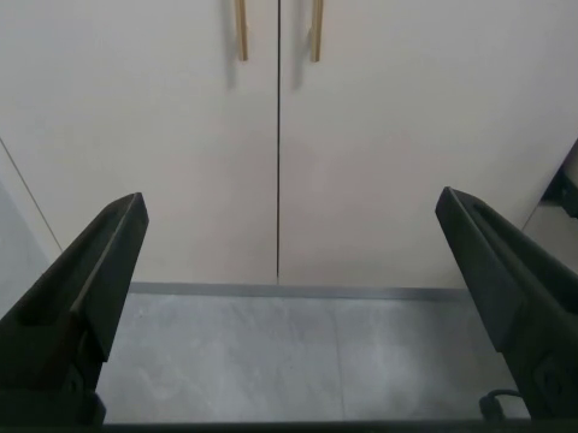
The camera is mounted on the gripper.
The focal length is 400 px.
> How much distance separates the camera from the closed cabinet doors near x=278, y=120? [cm] Tell me briefly.
50.5cm or so.
> I'd like the distance from the camera to the surface at x=152, y=171. [cm] Tell me briefly.
Somewhere near 55.2cm.
> Is the surface at x=499, y=135 more in the foreground than the surface at x=381, y=365? Yes or no?
yes
> Is the distance from the camera to the surface at x=39, y=100 smaller than the distance from the camera to the surface at x=188, y=312? Yes or no?
yes
> Report the point-to-point distance between the closed cabinet doors near x=278, y=120 and the surface at x=499, y=135. [cm] Tell me briefly.
I'd say 28.3cm.
> what depth is the surface at x=322, y=101 at
[cm] Tell me briefly.
That's 48.2cm.
> Estimate the distance between the camera and the surface at x=275, y=67. [cm] Tell me briefly.
45.4cm or so.
